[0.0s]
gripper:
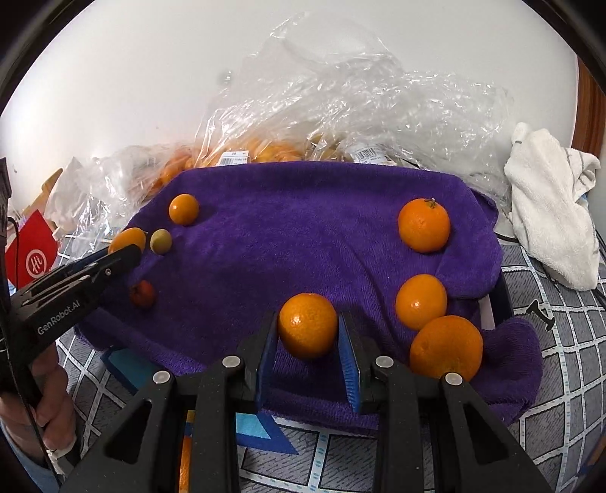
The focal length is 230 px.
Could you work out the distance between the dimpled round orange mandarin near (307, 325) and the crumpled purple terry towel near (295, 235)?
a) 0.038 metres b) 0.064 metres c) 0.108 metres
c

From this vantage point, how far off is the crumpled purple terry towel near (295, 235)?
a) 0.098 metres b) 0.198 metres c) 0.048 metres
b

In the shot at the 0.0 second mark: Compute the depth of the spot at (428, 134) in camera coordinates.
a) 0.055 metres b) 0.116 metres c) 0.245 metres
c

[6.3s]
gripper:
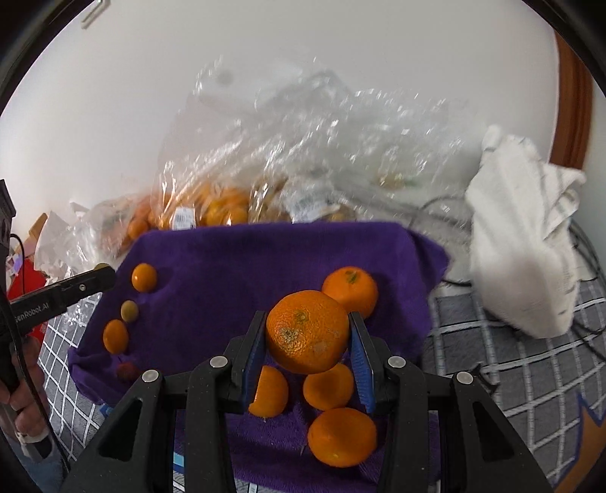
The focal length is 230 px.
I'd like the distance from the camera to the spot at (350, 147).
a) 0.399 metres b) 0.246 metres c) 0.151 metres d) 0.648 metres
b

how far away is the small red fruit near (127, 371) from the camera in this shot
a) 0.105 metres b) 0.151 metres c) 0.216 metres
b

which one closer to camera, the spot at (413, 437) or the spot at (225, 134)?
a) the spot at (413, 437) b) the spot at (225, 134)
a

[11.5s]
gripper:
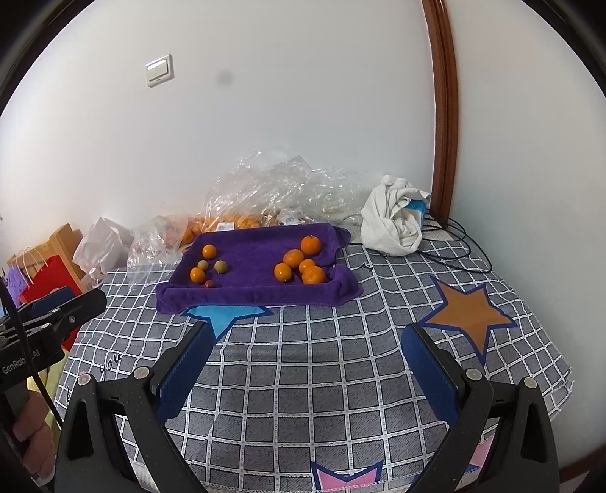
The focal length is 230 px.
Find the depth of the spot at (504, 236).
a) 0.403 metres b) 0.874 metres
a

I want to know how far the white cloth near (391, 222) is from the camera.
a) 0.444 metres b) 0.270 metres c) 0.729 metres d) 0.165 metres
a

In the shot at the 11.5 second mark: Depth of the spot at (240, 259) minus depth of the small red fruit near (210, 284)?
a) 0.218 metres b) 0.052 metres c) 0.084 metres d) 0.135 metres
c

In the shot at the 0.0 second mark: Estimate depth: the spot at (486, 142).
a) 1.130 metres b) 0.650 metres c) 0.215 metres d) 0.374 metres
c

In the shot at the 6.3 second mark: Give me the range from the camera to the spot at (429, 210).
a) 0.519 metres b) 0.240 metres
b

